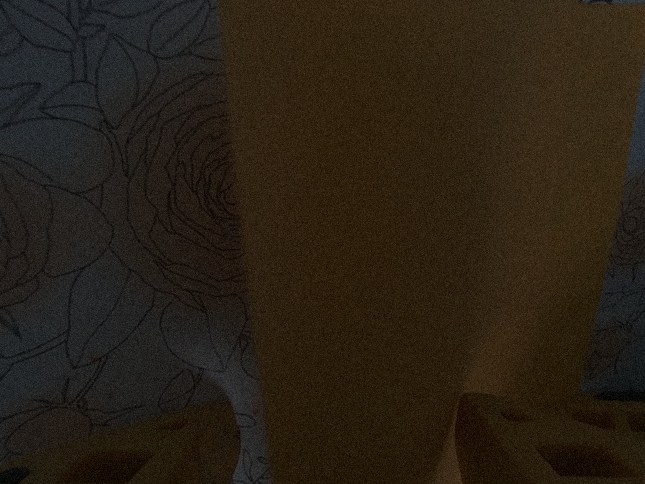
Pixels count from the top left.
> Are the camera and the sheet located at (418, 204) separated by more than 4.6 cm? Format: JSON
{"estimate": true}
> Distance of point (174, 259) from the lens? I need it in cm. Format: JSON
{"estimate_cm": 7.8}
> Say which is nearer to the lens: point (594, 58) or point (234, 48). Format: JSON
{"estimate": "point (234, 48)"}
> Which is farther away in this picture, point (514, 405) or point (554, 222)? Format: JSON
{"estimate": "point (554, 222)"}
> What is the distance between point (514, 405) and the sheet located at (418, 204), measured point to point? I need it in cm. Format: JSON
{"estimate_cm": 4.1}
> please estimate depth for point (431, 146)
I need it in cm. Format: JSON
{"estimate_cm": 8.3}
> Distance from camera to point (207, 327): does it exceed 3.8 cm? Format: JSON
{"estimate": true}
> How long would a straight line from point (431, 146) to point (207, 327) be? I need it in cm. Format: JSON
{"estimate_cm": 5.3}
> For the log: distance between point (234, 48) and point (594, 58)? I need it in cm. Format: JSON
{"estimate_cm": 7.6}
